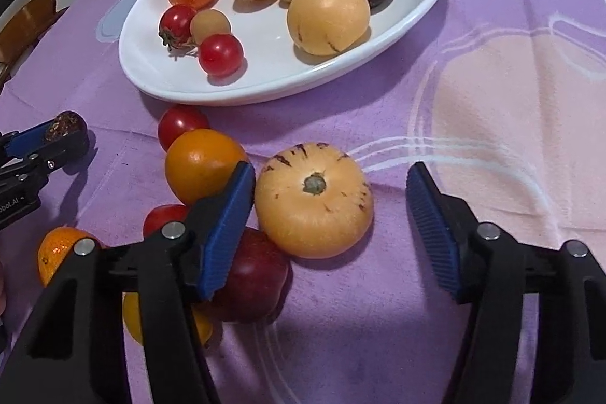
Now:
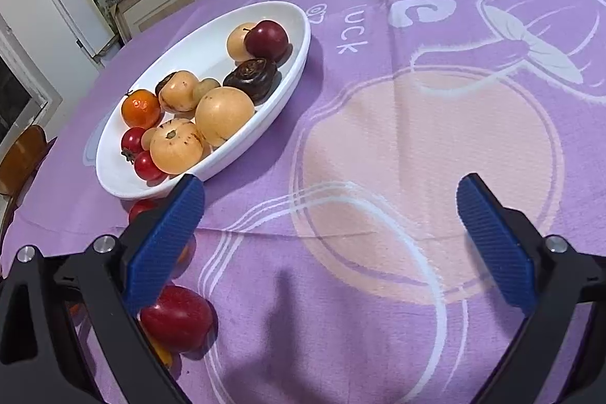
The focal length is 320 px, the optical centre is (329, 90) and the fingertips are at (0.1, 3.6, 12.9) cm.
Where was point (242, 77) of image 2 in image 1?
out of view
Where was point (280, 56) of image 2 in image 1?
out of view
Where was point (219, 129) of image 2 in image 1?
[331, 32]
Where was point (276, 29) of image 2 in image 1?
out of view
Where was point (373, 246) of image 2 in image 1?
[537, 231]
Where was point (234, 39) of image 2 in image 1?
out of view
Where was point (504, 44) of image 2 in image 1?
out of view
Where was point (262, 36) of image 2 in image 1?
out of view
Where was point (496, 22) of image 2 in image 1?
out of view
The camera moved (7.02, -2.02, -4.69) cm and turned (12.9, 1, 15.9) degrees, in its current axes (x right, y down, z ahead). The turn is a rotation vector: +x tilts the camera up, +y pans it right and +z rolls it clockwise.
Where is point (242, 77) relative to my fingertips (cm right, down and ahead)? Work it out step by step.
Same point in image 1: out of view, so can't triangulate
Depth ≈ 25.1 cm
Right of the camera ≈ -7.0 cm
Down from the camera ≈ -1.1 cm
From the fingertips = (right, down, depth) - fingertips = (-7.0, -1.1, 25.1) - (0.1, 3.6, 12.9) = (-7.1, -4.7, 12.2) cm
If I closed now, would that point be between the fingertips? no
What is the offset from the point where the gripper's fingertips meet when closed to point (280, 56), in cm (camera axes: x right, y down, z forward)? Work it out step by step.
Same point in image 1: out of view, so can't triangulate
Depth ≈ 28.7 cm
Right of the camera = (x - centre x) · depth / focal length = (280 - 329) · 28.7 / 320 = -4.4 cm
Down from the camera = (y - centre y) · depth / focal length = (56 - 90) · 28.7 / 320 = -3.0 cm
From the fingertips = (right, down, depth) - fingertips = (-4.4, -3.0, 28.7) - (0.1, 3.6, 12.9) = (-4.5, -6.6, 15.8) cm
If I closed now, would that point be between the fingertips? no
